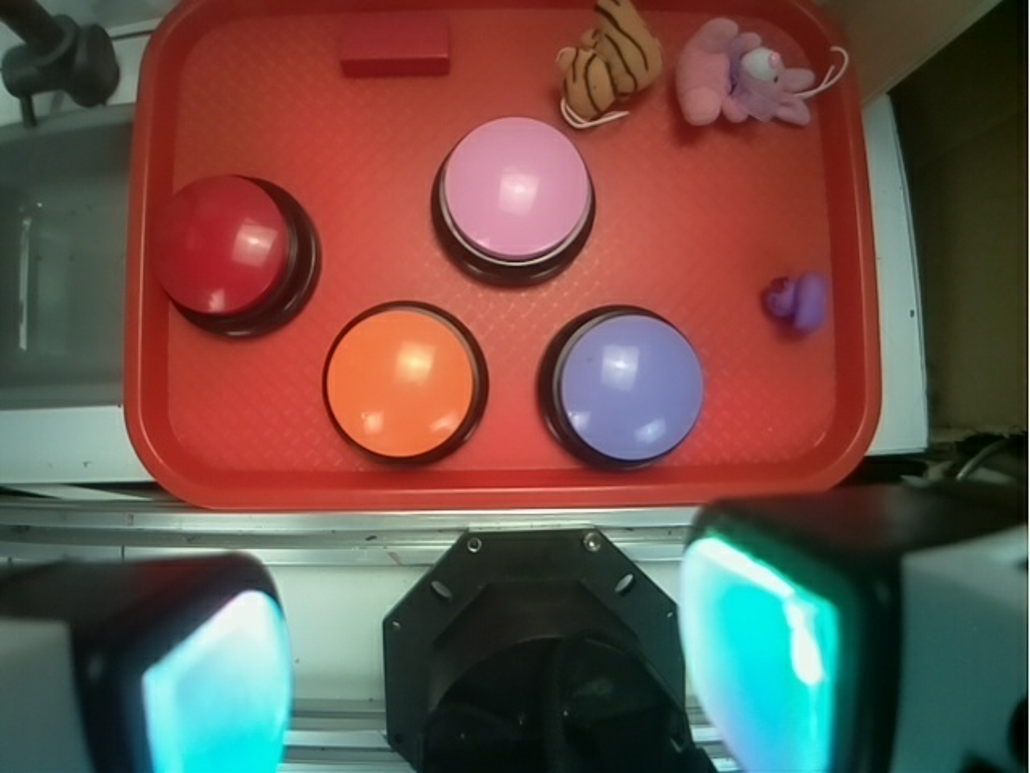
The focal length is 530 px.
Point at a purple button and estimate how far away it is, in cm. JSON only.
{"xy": [630, 385], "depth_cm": 25.7}
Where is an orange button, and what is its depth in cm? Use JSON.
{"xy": [403, 382], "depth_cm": 25.8}
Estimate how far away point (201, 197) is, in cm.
26.0
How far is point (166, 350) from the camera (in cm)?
29.4
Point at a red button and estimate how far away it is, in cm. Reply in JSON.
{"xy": [227, 248], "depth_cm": 26.1}
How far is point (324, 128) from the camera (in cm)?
29.7
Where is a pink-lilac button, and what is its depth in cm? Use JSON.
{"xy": [517, 194], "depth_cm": 26.2}
